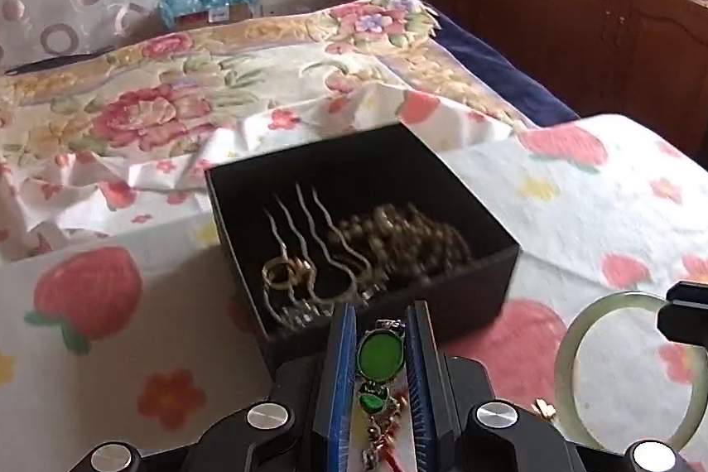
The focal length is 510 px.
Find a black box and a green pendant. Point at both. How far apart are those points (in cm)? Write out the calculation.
Black box: pixel (361, 170), depth: about 31.9 cm
Green pendant: pixel (379, 361), depth: about 11.9 cm
Offset in the image plane: about 5.5 cm
Depth offset = 31.9 - 11.9 = 20.0 cm
Straight-line distance = sqrt(offset in the image plane^2 + depth offset^2) = sqrt(5.5^2 + 20.0^2) = 20.7 cm
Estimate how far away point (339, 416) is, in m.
0.081
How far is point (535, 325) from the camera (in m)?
0.268
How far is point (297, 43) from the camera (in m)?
1.277
